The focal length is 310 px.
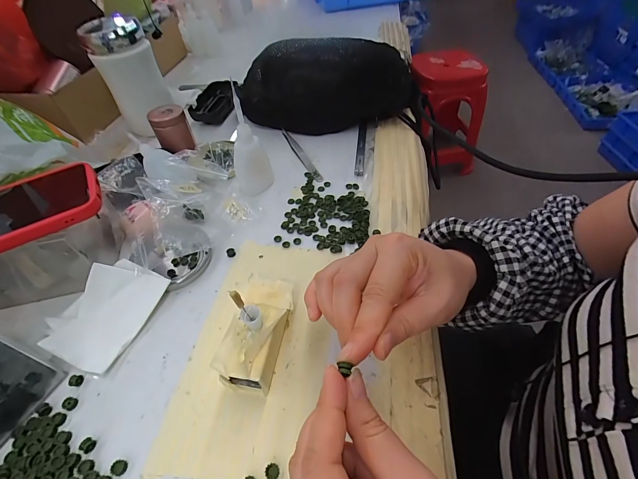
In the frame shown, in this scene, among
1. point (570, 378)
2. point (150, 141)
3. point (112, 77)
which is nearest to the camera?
point (570, 378)

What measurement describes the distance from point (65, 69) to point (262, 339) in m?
0.50

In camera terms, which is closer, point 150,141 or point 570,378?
point 570,378

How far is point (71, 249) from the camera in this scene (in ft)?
0.85

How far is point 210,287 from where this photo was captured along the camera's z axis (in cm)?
29.6

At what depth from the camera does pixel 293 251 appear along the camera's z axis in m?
0.32

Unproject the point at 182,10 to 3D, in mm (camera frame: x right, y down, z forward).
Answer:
(-342, -573, 776)

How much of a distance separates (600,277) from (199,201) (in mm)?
408

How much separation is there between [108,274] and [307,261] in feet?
0.60

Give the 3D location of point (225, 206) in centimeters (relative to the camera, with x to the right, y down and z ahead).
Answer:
(-11.0, -3.9, 36.2)

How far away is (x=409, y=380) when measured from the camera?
0.23m

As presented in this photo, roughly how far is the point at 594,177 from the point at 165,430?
1.129ft

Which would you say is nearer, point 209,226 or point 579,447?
point 579,447

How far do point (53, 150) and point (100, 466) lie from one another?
329 mm

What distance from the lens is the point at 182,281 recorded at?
11.88 inches

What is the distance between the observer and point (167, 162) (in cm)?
36.1

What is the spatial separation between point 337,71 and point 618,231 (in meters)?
0.36

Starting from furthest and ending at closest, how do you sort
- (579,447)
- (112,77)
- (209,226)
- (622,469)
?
(112,77), (209,226), (579,447), (622,469)

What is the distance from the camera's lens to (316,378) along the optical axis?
0.784ft

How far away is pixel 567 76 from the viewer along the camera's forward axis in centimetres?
206.5

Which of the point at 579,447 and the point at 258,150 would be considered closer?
the point at 579,447

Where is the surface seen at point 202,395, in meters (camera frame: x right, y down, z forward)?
(-0.087, 0.117, 0.232)

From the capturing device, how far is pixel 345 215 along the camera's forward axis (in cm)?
34.6
